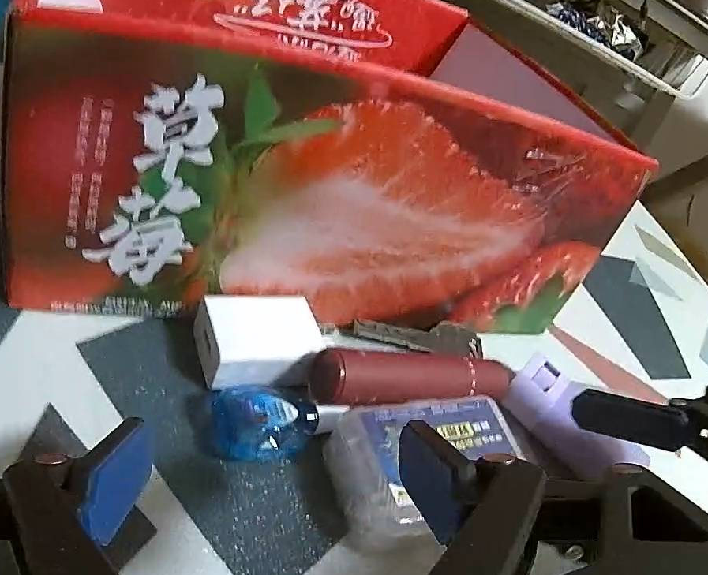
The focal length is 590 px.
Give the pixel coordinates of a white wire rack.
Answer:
[599,18]

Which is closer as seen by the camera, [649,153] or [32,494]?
[32,494]

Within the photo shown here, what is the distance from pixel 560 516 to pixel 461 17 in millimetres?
422

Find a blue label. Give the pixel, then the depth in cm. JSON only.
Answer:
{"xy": [380, 436], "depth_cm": 21.2}

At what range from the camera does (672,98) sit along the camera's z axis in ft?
3.656

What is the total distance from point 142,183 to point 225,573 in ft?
0.454

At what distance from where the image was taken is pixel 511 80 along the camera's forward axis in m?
0.383

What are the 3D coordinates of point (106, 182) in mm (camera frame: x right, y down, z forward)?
(-86, -37, 193)

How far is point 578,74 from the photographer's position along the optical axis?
1142 mm

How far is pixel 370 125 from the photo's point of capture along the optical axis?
0.213 metres

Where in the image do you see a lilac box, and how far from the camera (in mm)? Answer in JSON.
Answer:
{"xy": [555, 411], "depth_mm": 274}

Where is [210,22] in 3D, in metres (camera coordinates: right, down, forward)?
(-0.094, -0.184, 0.369)

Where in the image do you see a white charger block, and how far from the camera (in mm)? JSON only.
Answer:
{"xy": [256, 338], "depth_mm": 232}

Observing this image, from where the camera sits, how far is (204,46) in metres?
0.173

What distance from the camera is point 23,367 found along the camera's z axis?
0.656 feet

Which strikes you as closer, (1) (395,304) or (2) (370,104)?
(2) (370,104)

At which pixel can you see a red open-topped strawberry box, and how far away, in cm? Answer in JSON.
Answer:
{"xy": [283, 169], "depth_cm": 21.5}

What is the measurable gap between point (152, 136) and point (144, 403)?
101mm

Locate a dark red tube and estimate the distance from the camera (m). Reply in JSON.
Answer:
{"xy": [410, 377], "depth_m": 0.242}

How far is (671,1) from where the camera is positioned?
1.887 ft

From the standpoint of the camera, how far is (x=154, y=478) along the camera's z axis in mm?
191

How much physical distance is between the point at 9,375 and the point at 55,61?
11.9 centimetres
